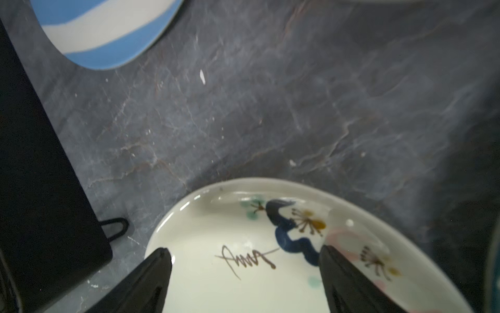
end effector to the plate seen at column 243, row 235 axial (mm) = 19
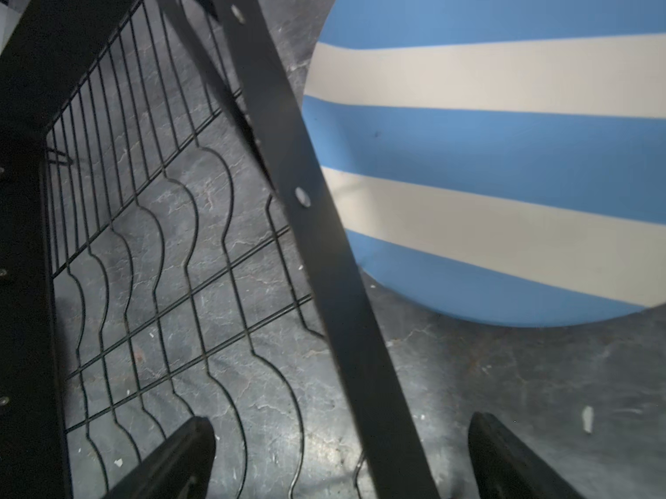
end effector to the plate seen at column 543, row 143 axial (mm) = 68
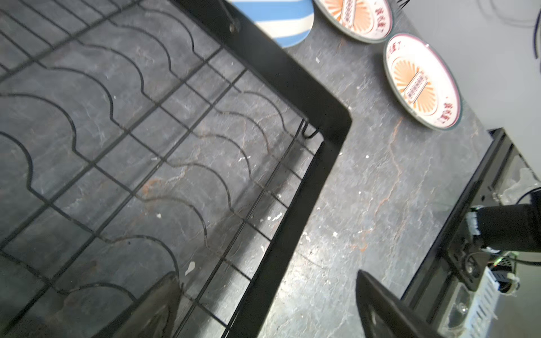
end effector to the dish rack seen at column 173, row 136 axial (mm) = 125
